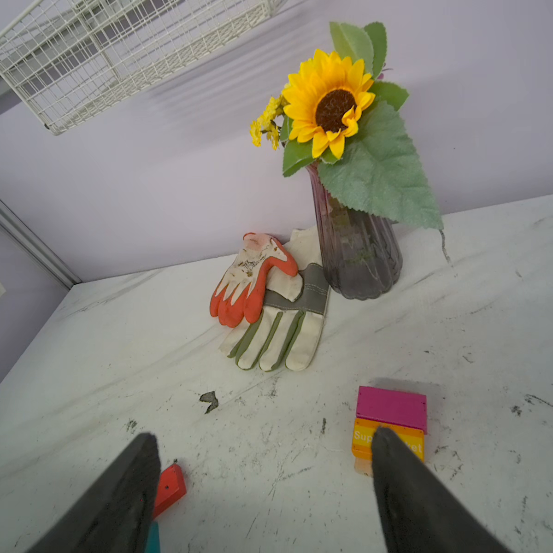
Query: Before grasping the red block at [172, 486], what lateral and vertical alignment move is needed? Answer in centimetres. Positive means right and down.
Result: (-9.2, 26.0)
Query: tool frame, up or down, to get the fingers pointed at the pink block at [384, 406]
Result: down
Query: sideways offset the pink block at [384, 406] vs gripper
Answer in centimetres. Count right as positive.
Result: 11.9
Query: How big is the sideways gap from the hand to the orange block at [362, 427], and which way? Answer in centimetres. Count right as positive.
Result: 9.7
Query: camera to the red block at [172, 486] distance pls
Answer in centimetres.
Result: 33.4
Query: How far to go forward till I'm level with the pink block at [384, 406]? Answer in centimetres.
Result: 14.3
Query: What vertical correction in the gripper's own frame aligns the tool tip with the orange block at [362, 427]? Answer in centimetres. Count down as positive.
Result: 16.5
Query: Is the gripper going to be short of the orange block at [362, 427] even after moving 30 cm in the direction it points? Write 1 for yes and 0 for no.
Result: 0
